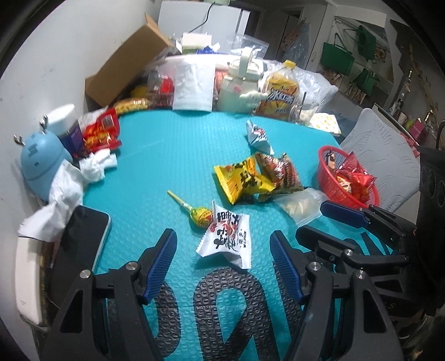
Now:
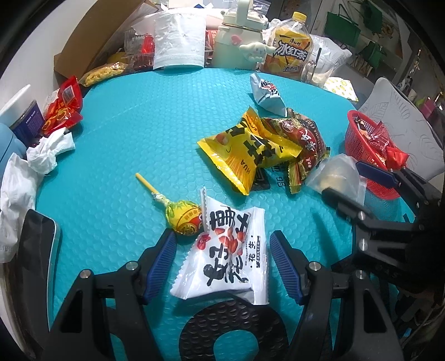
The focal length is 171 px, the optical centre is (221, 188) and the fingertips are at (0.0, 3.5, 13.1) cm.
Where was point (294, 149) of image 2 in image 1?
[270, 185]
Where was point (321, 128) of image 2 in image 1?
[297, 163]
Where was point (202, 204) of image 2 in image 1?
[213, 209]
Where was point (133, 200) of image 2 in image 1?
[168, 205]
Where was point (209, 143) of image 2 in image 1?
[221, 169]
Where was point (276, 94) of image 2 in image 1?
[264, 137]
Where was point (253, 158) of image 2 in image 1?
[242, 183]
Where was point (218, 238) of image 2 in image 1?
[222, 225]
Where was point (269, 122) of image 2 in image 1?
[258, 156]
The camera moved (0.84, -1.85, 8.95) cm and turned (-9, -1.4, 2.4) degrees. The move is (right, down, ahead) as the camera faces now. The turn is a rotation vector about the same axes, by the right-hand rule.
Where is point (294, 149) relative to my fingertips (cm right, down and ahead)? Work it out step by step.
In image 1: (270, 185)
Lens distortion: too large to triangulate
Estimated depth ≈ 14.1 cm
Right of the camera ≈ 6.6 cm
Down from the camera ≈ -3.4 cm
Offset = (right, down, depth) − fingertips = (6.6, -3.4, 14.1) − (0.0, 3.5, 13.1) = (6.6, -6.9, 1.0) cm
Between the fingers? no
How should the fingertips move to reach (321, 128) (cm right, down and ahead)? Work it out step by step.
In image 1: (297, 163)
Lens distortion: too large to triangulate
Estimated depth ≈ 23.7 cm
Right of the camera ≈ 16.5 cm
Down from the camera ≈ -9.9 cm
Offset = (right, down, depth) − fingertips = (16.5, -9.9, 23.7) − (0.0, 3.5, 13.1) = (16.5, -13.4, 10.6) cm
Between the fingers? no
